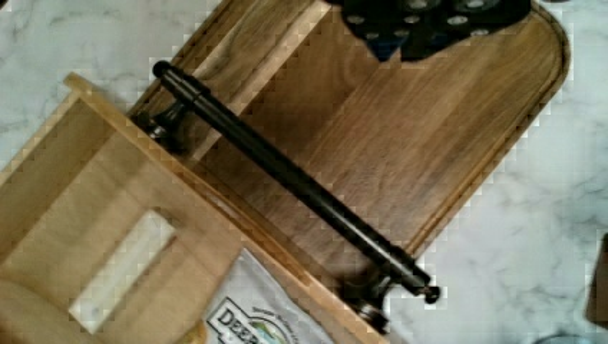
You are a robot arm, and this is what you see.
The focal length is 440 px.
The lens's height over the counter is 44.7 cm.
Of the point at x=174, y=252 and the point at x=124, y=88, the point at x=124, y=88 is lower.
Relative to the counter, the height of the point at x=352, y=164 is 1.5 cm.
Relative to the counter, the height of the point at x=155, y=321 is 2.9 cm.
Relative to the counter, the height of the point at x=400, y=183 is 1.9 cm.
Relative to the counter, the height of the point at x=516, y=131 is 2.3 cm.
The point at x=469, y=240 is 0.0 cm above the counter.
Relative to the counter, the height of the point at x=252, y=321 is 5.8 cm.
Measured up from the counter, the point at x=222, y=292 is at 5.0 cm.
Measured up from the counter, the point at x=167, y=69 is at 8.9 cm.
